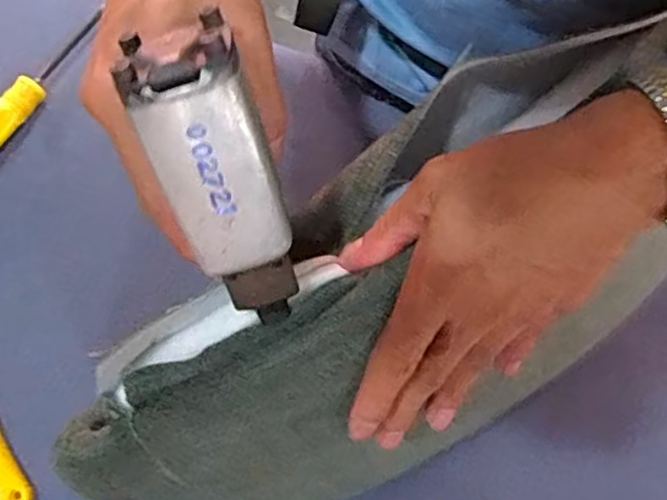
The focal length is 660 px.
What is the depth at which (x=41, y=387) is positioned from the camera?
462 mm

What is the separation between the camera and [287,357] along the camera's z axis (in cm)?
29.5

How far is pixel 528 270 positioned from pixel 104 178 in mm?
358

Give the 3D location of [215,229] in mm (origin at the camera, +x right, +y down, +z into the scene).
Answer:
(-44, -8, 244)

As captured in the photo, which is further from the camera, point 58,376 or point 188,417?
point 58,376

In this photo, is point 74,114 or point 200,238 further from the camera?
point 74,114

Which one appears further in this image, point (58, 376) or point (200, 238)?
point (58, 376)

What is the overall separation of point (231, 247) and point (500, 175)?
0.365ft

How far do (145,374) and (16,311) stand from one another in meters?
0.238

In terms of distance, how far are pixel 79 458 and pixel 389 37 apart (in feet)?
1.043

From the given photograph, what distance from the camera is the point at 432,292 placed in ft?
0.907

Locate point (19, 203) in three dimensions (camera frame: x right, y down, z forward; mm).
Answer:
(-249, -37, 502)

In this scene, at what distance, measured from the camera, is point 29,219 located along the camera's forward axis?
501 mm

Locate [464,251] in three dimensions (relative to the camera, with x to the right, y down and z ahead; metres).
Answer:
(0.052, 0.000, 0.268)

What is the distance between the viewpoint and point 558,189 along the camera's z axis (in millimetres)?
255

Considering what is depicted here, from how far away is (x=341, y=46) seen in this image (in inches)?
18.27

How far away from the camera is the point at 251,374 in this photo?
0.967 feet

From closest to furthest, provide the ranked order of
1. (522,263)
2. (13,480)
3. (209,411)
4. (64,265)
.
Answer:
(522,263), (209,411), (13,480), (64,265)

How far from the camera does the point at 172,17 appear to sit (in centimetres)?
24.9

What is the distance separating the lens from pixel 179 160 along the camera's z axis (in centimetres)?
22.4

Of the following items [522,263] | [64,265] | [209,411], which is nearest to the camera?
[522,263]

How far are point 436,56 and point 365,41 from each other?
0.072 m

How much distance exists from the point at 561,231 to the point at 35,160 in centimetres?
41.2
